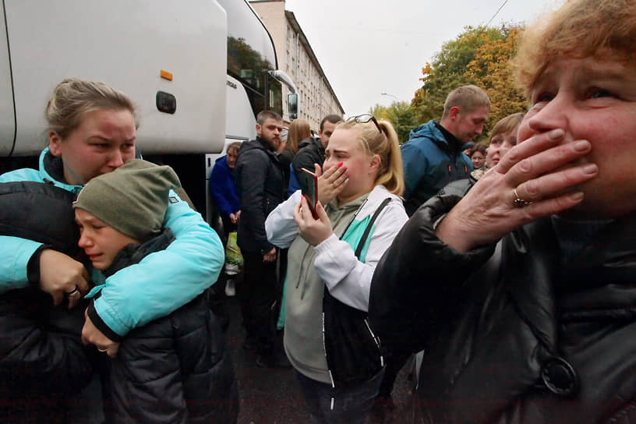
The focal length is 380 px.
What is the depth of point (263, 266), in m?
2.618
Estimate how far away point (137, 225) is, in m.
1.237
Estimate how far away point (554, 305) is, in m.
0.804
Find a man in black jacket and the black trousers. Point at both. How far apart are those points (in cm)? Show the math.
Man in black jacket: pixel (253, 237), depth ≈ 246.4 cm
Black trousers: pixel (259, 301), depth ≈ 263.6 cm
Offset across the image ≈ 46.0 cm
Depth offset = 263.6 - 246.4 = 17.2 cm
Distance = sqrt(offset across the image^2 + depth offset^2) = sqrt(46.0^2 + 17.2^2) = 49.1 cm
